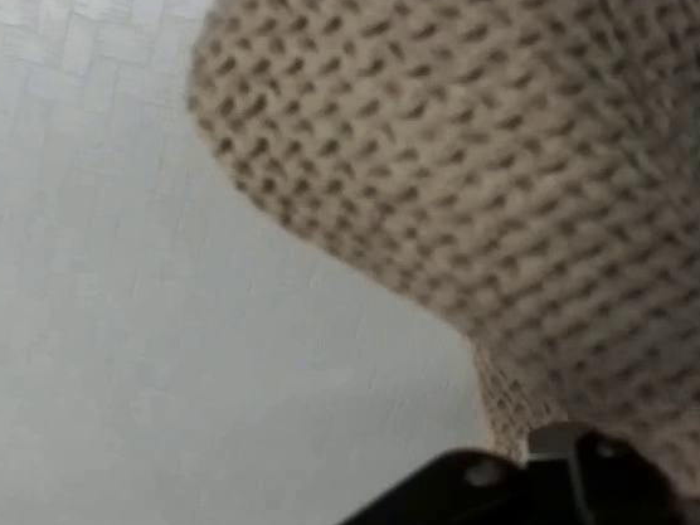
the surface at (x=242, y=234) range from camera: 10.8 inches
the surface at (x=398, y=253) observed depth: 4.9 inches
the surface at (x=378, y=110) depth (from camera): 4.6 inches
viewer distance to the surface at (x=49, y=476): 11.7 inches
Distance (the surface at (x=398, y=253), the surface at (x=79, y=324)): 7.3 inches
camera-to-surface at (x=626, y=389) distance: 4.6 inches
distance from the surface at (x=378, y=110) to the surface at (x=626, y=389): 1.9 inches
